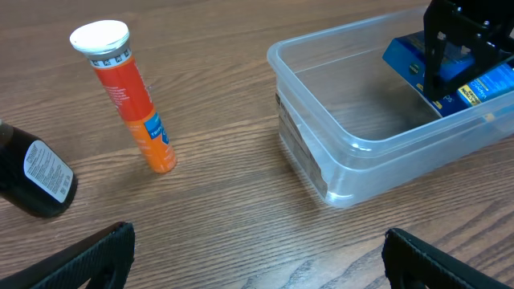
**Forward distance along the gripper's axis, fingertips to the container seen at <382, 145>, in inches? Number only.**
2.9

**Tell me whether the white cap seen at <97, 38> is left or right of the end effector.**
left

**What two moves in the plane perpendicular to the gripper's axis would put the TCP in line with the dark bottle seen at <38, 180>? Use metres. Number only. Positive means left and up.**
(+0.173, -0.042)

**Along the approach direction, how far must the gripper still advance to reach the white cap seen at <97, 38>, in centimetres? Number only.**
9.9

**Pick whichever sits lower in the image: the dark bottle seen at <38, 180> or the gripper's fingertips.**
the gripper's fingertips

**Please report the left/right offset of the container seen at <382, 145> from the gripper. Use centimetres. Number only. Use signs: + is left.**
-7.8

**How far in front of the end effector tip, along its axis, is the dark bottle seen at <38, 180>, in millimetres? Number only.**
99

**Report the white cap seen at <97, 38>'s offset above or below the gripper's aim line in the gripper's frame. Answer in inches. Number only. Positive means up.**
+2.4

